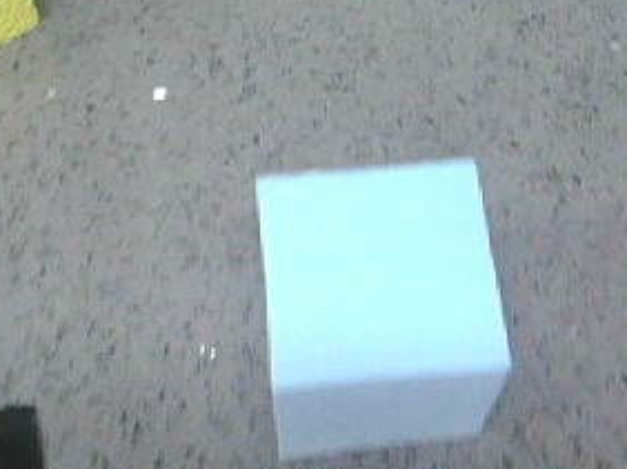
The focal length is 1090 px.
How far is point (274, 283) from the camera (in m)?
0.275
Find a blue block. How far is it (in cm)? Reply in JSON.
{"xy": [387, 350], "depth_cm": 27.0}
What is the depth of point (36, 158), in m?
0.353
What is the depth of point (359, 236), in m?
0.284
